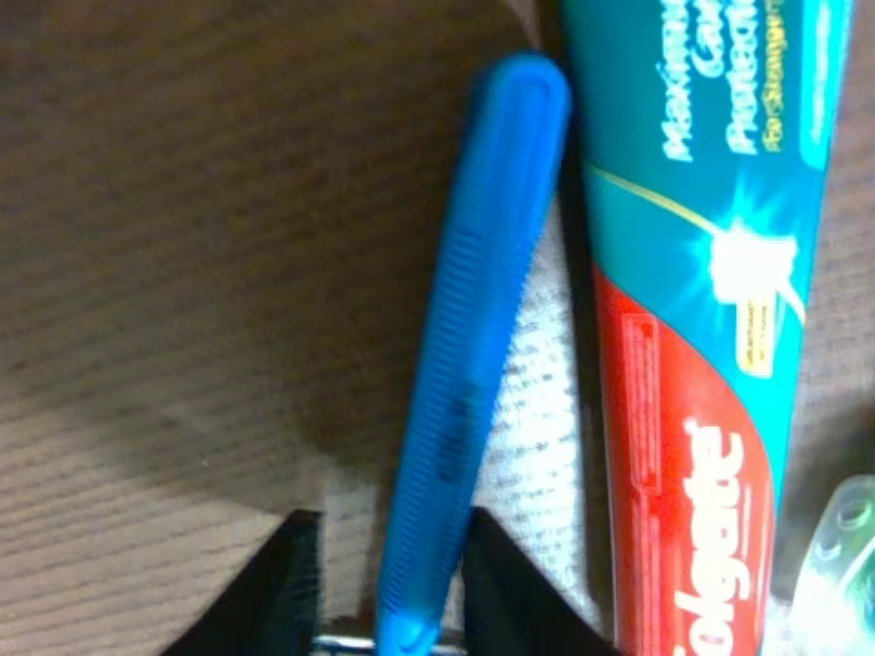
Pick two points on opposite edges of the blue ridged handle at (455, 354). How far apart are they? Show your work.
Physical size ≈ 1.1 cm
Opposite edges: (421, 346), (506, 366)
Size in the image = sqrt((506 - 421)^2 + (366 - 346)^2) = 87 px
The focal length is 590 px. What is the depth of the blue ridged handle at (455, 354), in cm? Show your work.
Depth = focal length * physical size / size in the image = 590 * 1.1 / 87 = 7.5 cm
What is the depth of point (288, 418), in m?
0.09
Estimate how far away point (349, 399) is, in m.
0.09
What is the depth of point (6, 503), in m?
0.10
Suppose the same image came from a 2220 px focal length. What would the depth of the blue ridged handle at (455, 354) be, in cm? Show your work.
Depth = focal length * physical size / size in the image = 2220 * 1.1 / 87 = 28.1 cm
